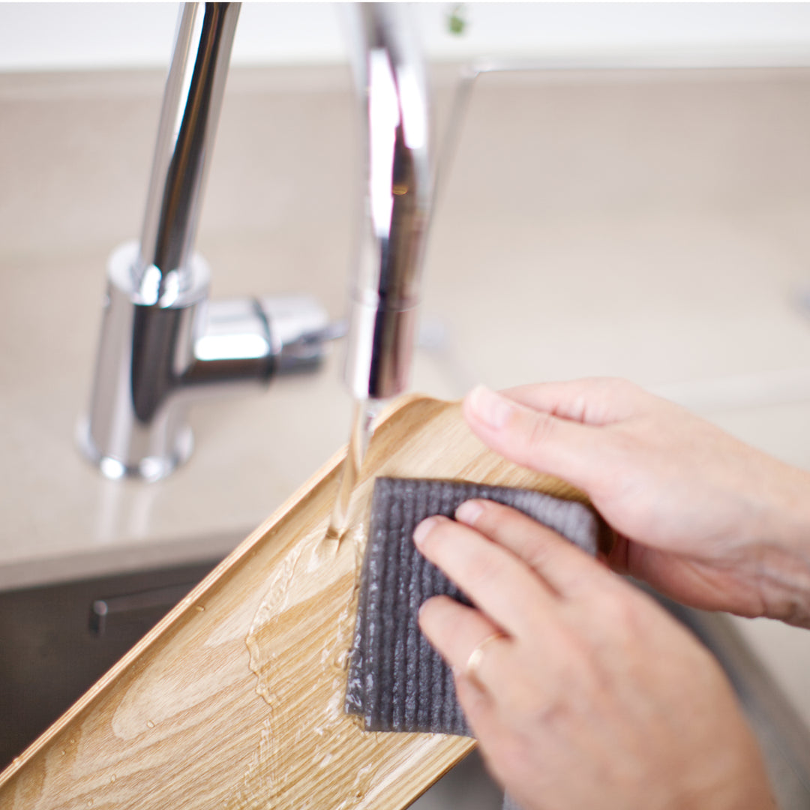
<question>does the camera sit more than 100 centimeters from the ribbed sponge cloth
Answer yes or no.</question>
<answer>no</answer>
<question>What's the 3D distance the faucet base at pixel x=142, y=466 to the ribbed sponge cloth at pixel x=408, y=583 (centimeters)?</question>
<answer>16.4 centimeters</answer>
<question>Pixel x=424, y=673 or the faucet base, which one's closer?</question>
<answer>pixel x=424, y=673</answer>
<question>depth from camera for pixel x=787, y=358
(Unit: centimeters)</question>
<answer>78.5 centimeters</answer>
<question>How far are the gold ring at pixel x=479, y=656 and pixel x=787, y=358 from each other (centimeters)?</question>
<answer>39.3 centimeters</answer>
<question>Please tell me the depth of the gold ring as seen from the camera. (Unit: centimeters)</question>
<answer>47.2 centimeters</answer>
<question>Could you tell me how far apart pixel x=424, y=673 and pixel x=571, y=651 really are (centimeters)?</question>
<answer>8.1 centimeters</answer>
